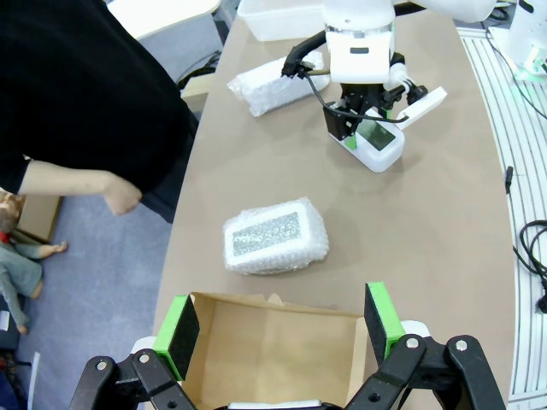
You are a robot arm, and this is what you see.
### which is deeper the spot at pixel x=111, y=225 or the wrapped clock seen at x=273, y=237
the spot at pixel x=111, y=225

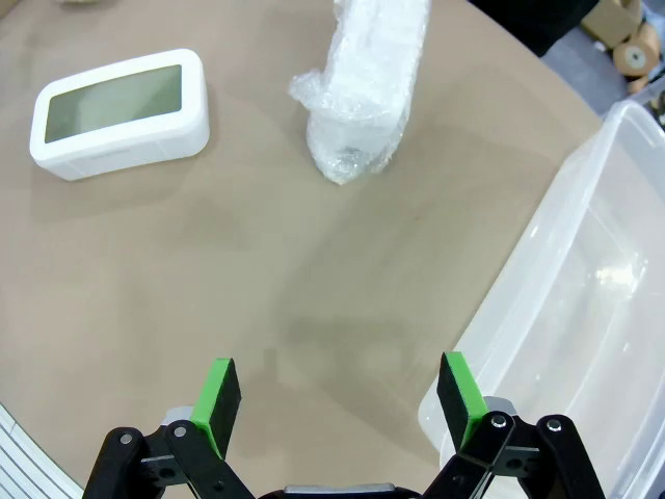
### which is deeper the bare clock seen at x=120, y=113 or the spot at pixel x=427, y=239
the spot at pixel x=427, y=239

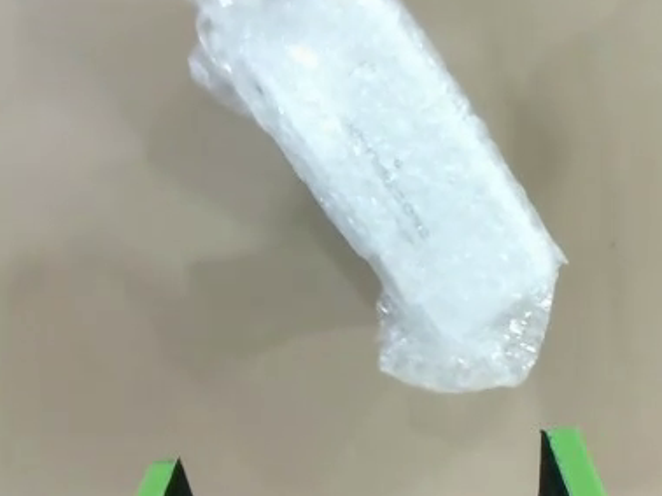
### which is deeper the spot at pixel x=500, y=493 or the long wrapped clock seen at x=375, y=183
the spot at pixel x=500, y=493

